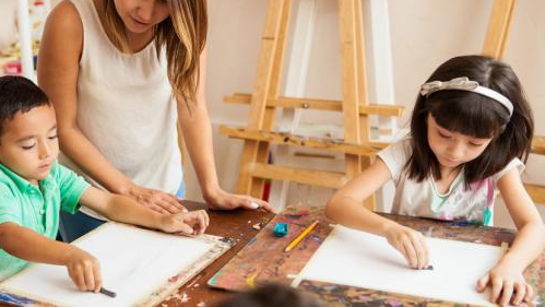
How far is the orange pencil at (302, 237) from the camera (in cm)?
117.1
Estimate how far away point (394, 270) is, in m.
1.041
